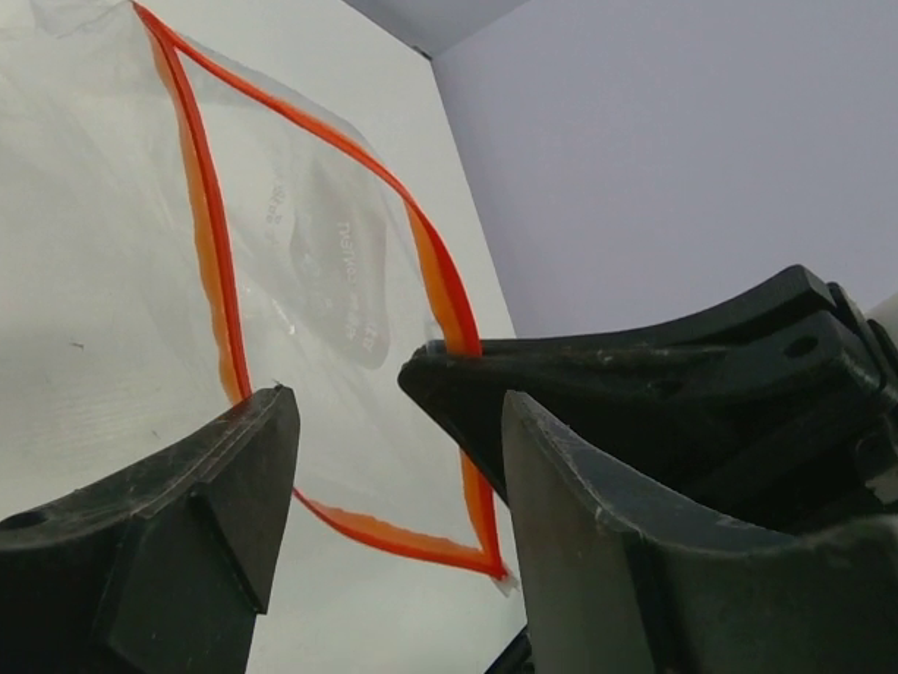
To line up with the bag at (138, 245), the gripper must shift left.
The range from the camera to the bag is 37.7 centimeters.
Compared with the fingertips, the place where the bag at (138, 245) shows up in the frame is higher.
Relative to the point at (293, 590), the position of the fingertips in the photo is higher.
